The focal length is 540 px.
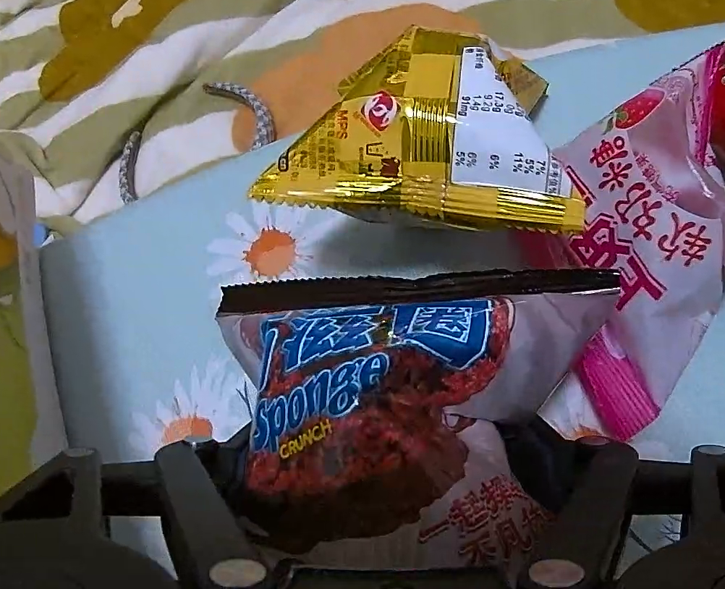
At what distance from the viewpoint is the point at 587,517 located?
0.07 metres

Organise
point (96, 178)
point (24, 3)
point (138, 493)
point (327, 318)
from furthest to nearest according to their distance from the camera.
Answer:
point (24, 3)
point (96, 178)
point (327, 318)
point (138, 493)

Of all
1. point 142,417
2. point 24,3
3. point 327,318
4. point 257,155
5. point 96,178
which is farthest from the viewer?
point 24,3

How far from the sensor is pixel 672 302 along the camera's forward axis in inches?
5.16

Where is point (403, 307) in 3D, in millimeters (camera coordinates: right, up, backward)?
(8, -3, -110)

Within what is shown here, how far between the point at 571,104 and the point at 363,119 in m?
0.10

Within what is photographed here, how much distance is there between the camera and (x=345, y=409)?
10.0 centimetres

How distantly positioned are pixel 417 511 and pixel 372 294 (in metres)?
0.05

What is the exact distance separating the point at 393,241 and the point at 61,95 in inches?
20.61

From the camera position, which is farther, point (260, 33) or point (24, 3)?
point (24, 3)

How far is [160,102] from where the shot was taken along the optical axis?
46.8 centimetres

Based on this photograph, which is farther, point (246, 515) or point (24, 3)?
point (24, 3)

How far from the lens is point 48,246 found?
0.21 metres

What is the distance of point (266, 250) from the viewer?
0.19 metres

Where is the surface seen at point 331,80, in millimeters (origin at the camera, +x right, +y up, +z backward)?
(-29, 183, -440)

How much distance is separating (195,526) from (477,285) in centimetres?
7.3

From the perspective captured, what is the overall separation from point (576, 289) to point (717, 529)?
0.06 metres

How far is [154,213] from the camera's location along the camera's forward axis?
207mm

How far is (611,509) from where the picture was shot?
7.2 centimetres

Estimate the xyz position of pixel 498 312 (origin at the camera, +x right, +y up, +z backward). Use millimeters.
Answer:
(27, -4, -107)

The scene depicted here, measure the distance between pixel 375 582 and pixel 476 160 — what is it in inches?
3.92

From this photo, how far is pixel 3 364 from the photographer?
145 millimetres

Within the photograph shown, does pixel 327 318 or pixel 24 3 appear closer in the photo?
pixel 327 318
